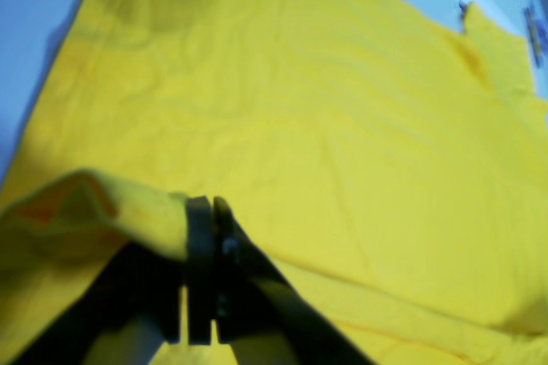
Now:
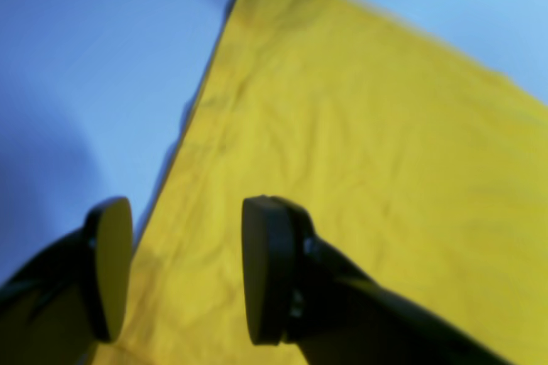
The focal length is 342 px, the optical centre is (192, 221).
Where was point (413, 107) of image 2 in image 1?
[278, 128]
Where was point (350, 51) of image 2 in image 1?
[222, 70]
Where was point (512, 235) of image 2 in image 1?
[358, 247]
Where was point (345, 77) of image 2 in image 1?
[216, 95]
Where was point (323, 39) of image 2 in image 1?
[195, 56]
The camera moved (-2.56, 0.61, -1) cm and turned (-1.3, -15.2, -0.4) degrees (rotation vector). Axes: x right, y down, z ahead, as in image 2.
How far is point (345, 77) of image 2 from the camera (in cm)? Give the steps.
Match in image 1: (216, 95)
Lens distortion: small
With the camera's turn undone = (216, 95) rotated by (1.3, 15.2, 0.4) degrees = (313, 79)
Shift in x = 313 - 345 = -32 px
Pixels from centre = 313 - 192 = 121 px
Depth = (focal length × move right - pixels from centre × move ahead) / shift = (342 × (-2.56) - 121 × (-1)) / (-32) = (-875.52 - (-121)) / (-32) = -754.52 / (-32) = 23.6 cm
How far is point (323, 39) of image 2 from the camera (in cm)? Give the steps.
Match in image 1: (195, 56)
Lens distortion: small
With the camera's turn undone = (195, 56) rotated by (1.3, 15.2, 0.4) degrees = (290, 40)
Shift in x = 290 - 323 = -33 px
Pixels from centre = 290 - 192 = 98 px
Depth = (focal length × move right - pixels from centre × move ahead) / shift = (342 × (-2.56) - 98 × (-1)) / (-33) = (-875.52 - (-98)) / (-33) = -777.52 / (-33) = 23.6 cm
